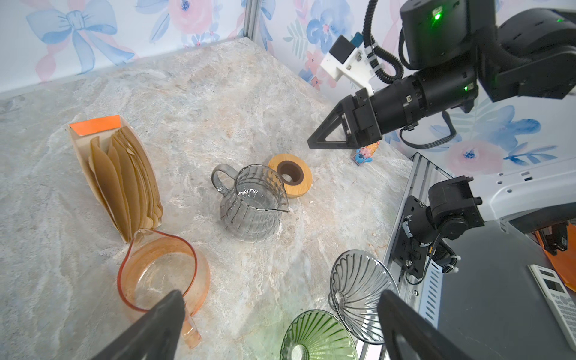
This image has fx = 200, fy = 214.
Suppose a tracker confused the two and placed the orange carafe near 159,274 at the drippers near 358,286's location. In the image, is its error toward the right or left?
right
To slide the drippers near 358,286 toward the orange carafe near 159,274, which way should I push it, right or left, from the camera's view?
left
